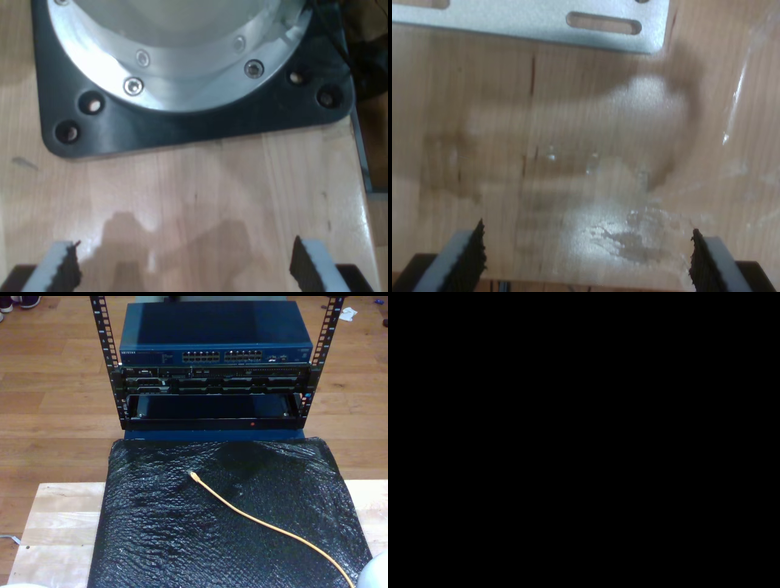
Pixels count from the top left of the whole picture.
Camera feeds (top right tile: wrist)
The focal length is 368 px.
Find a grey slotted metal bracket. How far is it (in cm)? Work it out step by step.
Pixel: (574, 24)
Edge pixels: (436, 26), (665, 26)
Apparent size = 665 - 436 = 229 px
Physical size ≈ 9.8 cm
Distance = focal length * physical size / apparent size = 368 * 9.8 / 229 = 15.7 cm
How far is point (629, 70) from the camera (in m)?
0.172
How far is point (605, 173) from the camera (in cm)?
18.3
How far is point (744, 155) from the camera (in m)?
0.188
